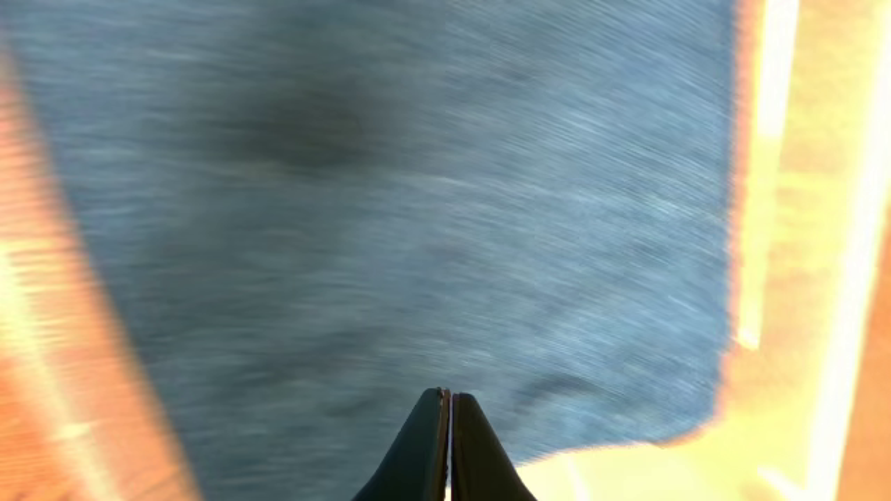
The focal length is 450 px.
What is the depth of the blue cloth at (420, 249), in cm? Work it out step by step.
True span ≈ 21.6 cm
Edge pixels: (89, 249), (726, 249)
Span in pixels = 726 - 89 = 637 px
Distance from the camera = focal length × true span / span in pixels = 450 × 21.6 / 637 = 15.3 cm
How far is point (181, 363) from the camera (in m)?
0.147
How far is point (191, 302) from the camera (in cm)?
14.1
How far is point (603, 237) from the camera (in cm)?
16.1
